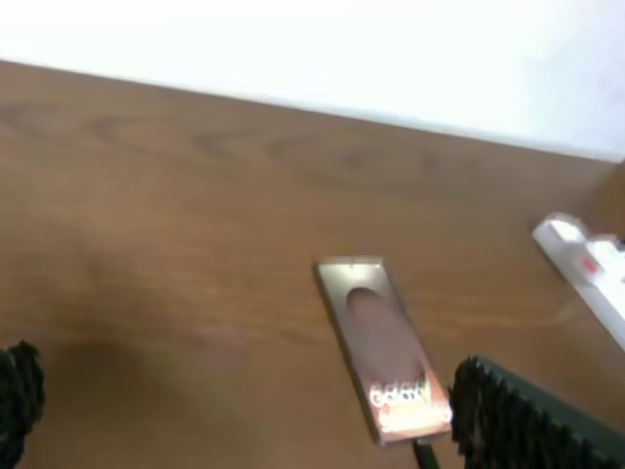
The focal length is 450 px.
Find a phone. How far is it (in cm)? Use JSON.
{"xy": [382, 346], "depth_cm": 36.7}
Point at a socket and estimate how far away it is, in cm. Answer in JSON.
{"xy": [614, 284], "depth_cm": 50.2}
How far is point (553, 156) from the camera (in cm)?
79.8
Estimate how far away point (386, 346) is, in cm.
36.8
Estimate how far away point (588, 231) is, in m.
0.647
